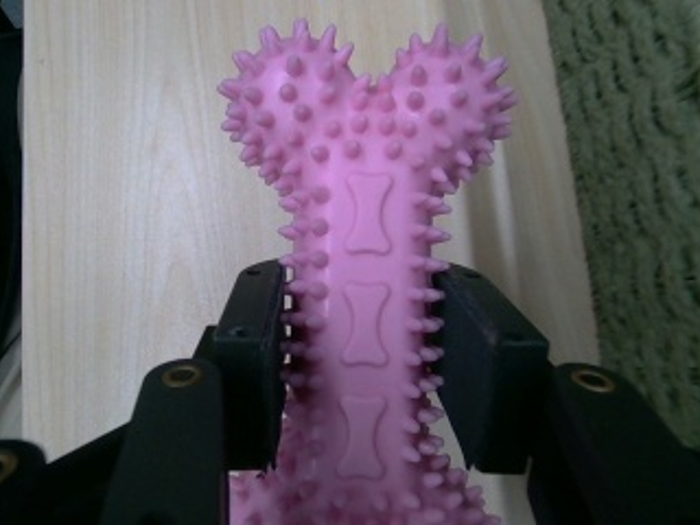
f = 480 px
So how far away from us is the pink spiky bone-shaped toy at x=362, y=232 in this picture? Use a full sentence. The camera depth at the pink spiky bone-shaped toy at x=362, y=232 is 77 millimeters.
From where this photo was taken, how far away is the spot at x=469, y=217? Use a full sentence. Relative to the camera, the spot at x=469, y=217 sits at a depth of 197 millimeters.
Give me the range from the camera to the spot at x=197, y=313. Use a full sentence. The camera sees the spot at x=197, y=313 at a depth of 191 millimeters.
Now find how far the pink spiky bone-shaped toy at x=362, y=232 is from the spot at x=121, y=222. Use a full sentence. Measured in 3D, the distance from the spot at x=121, y=222 to the pink spiky bone-shaped toy at x=362, y=232 is 157 millimeters.
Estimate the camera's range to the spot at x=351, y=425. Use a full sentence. Looking through the camera, the spot at x=351, y=425 is about 74 millimeters away.
